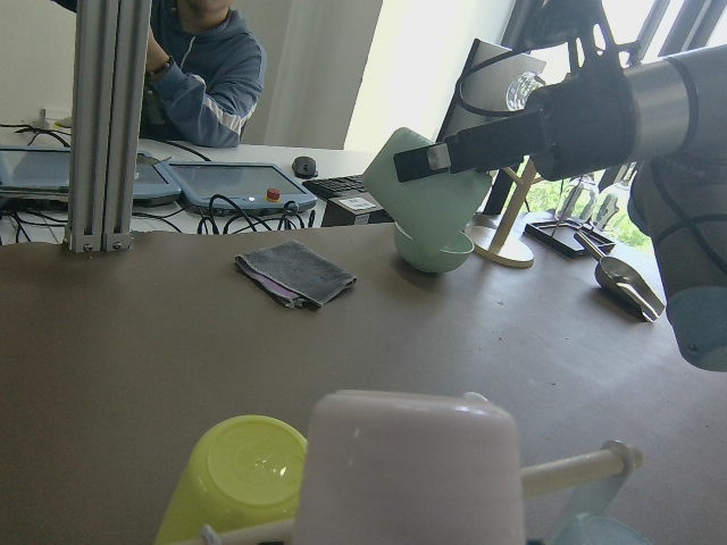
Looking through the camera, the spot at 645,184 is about 470 millimeters away.
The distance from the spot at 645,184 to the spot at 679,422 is 366 millimeters.
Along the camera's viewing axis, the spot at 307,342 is 594 millimeters out.
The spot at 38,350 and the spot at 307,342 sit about 259 millimeters from each other.
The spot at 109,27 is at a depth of 517 millimeters.
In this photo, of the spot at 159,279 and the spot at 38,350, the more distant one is the spot at 159,279.
